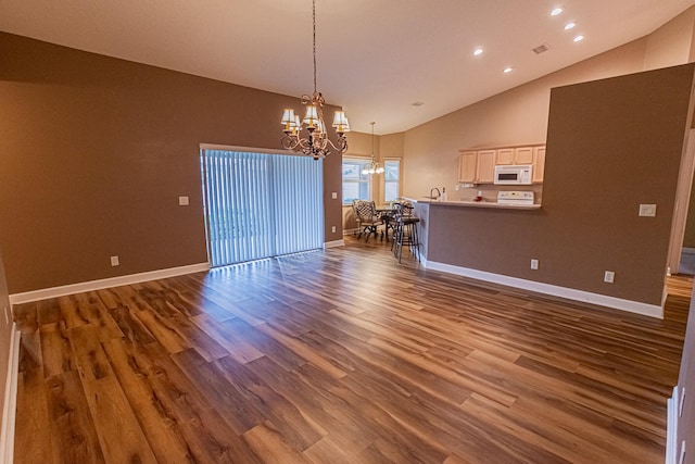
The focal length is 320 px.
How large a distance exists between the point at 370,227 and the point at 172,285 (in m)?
4.92

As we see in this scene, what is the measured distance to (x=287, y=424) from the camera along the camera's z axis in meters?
1.82

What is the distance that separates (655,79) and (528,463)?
3.65 meters

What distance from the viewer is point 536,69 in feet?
19.7

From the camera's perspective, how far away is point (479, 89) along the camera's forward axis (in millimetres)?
6652

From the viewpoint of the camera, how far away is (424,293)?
391 cm

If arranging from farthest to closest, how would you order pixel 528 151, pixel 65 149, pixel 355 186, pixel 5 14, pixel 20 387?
pixel 355 186 → pixel 528 151 → pixel 65 149 → pixel 5 14 → pixel 20 387

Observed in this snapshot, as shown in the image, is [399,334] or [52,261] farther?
[52,261]

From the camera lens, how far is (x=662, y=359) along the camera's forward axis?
96.7 inches

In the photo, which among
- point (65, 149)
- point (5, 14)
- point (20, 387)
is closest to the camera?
point (20, 387)

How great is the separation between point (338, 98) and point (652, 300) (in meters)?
5.43

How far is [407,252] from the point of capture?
20.7 ft

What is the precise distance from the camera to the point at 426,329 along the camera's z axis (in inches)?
116

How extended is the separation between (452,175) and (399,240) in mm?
3258

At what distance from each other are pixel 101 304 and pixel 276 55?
3.79m

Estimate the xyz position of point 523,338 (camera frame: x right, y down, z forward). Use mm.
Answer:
(1561, 941, 2787)

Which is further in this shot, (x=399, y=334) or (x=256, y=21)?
(x=256, y=21)

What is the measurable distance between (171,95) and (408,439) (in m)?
4.98

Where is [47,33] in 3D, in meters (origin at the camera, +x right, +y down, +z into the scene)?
(-3.26, -2.16, 3.42)

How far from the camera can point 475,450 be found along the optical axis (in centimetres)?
164

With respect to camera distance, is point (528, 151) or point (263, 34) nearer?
point (263, 34)

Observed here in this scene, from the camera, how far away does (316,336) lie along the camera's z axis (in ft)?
9.36

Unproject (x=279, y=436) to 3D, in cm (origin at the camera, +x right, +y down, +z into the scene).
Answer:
(-38, 113, 174)
